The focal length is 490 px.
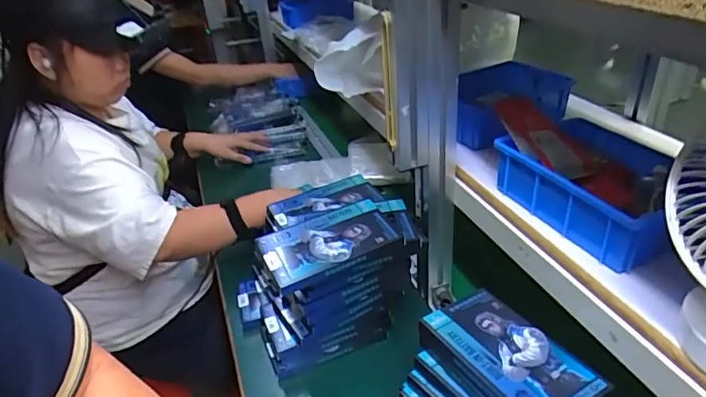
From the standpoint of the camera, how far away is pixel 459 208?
0.661 meters

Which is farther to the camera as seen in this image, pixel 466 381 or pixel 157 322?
pixel 157 322

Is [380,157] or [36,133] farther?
[380,157]

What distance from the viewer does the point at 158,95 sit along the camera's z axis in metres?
1.440

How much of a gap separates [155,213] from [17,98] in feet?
1.075

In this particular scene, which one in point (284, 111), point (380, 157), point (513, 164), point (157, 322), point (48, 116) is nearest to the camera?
point (513, 164)

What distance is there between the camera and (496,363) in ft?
1.544

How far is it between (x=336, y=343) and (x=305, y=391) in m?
0.073

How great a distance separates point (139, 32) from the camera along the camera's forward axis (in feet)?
2.752

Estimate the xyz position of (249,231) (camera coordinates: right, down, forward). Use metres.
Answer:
(-0.175, 0.056, 0.828)

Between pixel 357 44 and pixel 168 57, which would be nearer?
pixel 357 44

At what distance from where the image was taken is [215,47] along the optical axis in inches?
100.52

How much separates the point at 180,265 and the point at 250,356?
1.150 ft

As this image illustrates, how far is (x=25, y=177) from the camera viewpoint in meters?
0.812

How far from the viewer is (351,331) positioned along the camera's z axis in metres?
0.679

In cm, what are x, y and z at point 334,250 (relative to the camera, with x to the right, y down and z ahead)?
(-2.3, 6.3, 59.2)

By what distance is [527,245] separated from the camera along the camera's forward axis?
0.539 metres

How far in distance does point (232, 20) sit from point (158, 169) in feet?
4.249

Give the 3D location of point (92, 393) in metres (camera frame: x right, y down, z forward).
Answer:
(-0.163, 0.122, 0.307)

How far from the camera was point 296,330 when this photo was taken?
66.1 cm

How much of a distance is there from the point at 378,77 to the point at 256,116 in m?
0.449

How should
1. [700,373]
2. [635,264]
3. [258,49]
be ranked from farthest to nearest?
[258,49], [635,264], [700,373]

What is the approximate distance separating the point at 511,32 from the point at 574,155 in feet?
1.714
